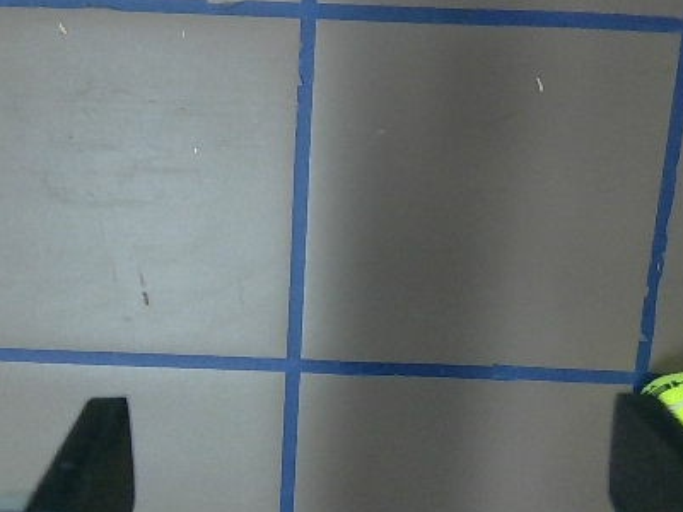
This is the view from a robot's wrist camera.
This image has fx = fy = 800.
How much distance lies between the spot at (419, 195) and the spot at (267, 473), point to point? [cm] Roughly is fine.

around 23 centimeters

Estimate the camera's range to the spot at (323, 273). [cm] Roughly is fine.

around 54 centimeters

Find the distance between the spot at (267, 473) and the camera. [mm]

around 576 millimeters

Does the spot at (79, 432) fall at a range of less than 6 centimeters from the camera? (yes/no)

no

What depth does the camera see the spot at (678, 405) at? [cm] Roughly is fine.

around 51 centimeters

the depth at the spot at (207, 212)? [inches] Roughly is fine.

around 21 inches

